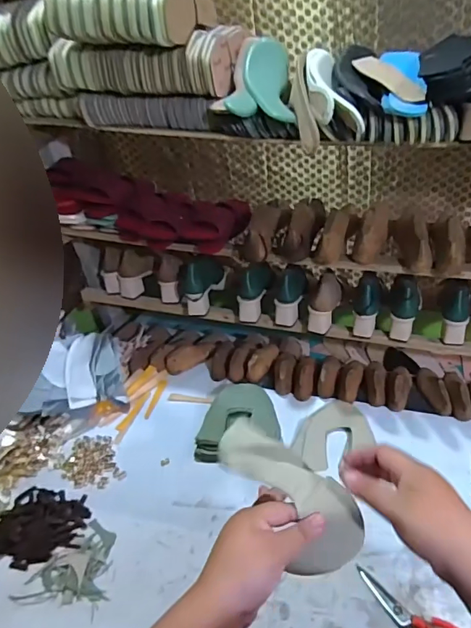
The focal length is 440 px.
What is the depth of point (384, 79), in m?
0.742
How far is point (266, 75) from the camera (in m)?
0.798
